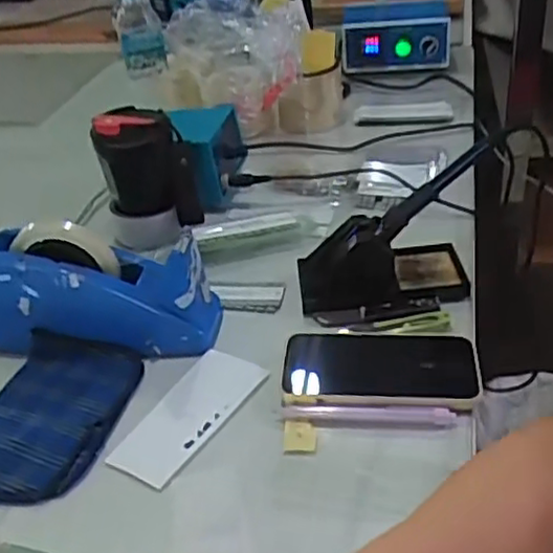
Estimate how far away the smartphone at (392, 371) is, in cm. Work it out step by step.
Edges: (283, 365), (478, 373)
Real size parallel to the image plane ≈ 16.4 cm
Size in the image = √((478 - 283)² + (373 - 365)²) = 195 px
Focal length ≈ 710 px
Distance = focal length · real size / size in the image = 710 · 16.4 / 195 = 59.7 cm
